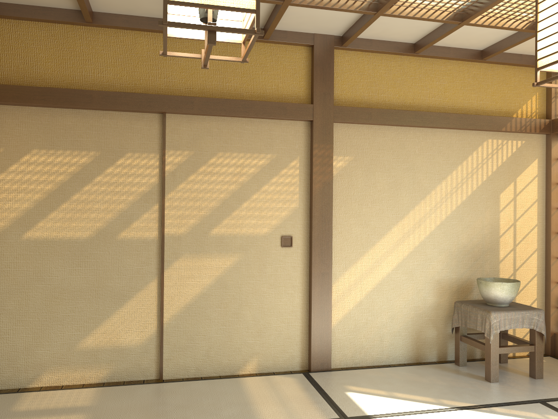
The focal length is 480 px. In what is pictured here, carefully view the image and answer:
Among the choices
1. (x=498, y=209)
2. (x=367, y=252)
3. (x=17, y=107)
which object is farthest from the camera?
(x=498, y=209)

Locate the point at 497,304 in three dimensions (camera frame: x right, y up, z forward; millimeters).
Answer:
(1919, -834, 4239)

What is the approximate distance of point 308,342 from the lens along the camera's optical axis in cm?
434

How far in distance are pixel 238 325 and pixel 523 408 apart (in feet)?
7.45

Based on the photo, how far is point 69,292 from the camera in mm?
3908

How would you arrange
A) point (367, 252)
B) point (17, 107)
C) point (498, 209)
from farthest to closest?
point (498, 209) → point (367, 252) → point (17, 107)

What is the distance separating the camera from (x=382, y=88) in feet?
14.8

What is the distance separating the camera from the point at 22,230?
12.6 ft

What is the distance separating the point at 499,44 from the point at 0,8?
4226 mm

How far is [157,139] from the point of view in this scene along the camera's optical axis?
4071mm

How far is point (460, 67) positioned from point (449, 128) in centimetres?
62

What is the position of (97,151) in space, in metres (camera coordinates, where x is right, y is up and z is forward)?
(-1.49, 0.48, 3.96)

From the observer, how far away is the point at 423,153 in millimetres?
4606

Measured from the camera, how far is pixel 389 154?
4.53m

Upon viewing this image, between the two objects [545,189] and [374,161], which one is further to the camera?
[545,189]

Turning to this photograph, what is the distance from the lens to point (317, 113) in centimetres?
429

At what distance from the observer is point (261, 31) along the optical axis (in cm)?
113

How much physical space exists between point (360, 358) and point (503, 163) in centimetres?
238

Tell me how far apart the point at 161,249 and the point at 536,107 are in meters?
3.94

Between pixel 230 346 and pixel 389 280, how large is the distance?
1580 mm

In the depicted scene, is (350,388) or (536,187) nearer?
(350,388)

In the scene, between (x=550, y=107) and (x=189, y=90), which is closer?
(x=189, y=90)

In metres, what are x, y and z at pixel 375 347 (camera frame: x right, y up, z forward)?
(0.89, -1.28, 4.48)
